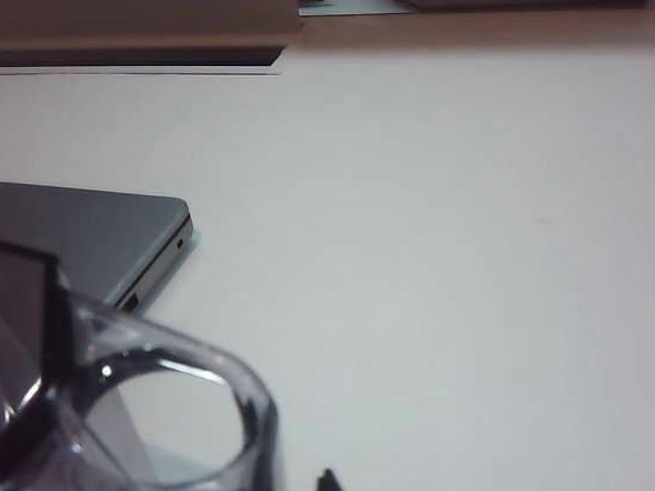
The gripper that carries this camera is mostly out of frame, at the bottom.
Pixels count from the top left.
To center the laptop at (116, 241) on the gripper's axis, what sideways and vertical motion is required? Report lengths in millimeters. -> It's 90 millimetres left and 29 millimetres down in the gripper's frame.
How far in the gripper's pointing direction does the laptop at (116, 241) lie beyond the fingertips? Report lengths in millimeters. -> Approx. 150 millimetres.
